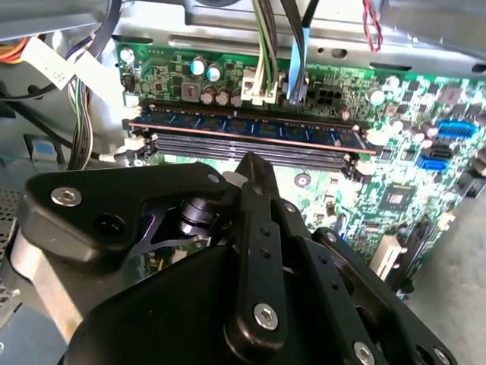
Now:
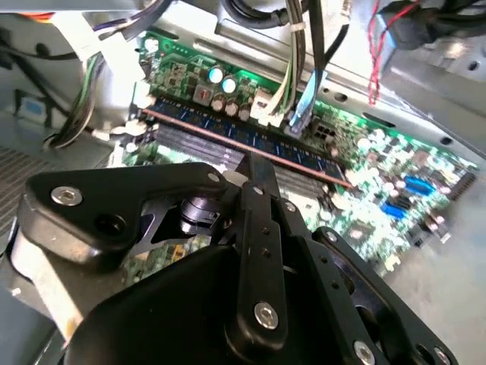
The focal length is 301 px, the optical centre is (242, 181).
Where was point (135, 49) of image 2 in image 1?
[115, 65]
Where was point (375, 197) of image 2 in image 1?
[407, 153]
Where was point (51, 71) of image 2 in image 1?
[47, 108]
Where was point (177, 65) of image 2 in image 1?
[158, 68]
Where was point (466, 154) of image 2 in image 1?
out of view
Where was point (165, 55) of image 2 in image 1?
[143, 61]
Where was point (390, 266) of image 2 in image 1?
[444, 225]
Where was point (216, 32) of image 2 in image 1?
[187, 23]
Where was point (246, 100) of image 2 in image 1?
[237, 85]
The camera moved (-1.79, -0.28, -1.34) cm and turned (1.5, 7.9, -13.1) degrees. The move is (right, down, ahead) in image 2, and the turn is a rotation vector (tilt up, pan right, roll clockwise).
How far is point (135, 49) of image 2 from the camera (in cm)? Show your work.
Same point in image 1: (115, 65)
Lens distortion: small
Without the rotation = (115, 65) rotated by (-1.5, -7.9, 13.1) degrees = (96, 35)
Disparity in x = 96 − 135 = -39 px
Pixels from centre = 96 − 242 = -146 px
Depth = (focal length × move right − pixels from centre × move ahead) / disparity = (301 × (-1.79) − (-146) × (-1.34)) / (-39) = (-538.79 − 195.64) / (-39) = -734.43 / (-39) = 18.8 cm
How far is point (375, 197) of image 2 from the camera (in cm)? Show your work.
Same point in image 1: (407, 153)
Lens distortion: small
Without the rotation = (407, 153) rotated by (-1.5, -7.9, 13.1) degrees = (358, 194)
Disparity in x = 358 − 375 = -17 px
Pixels from centre = 358 − 242 = 116 px
Depth = (focal length × move right − pixels from centre × move ahead) / disparity = (301 × (-1.79) − 116 × (-1.34)) / (-17) = (-538.79 − (-155.44)) / (-17) = -383.35 / (-17) = 22.6 cm
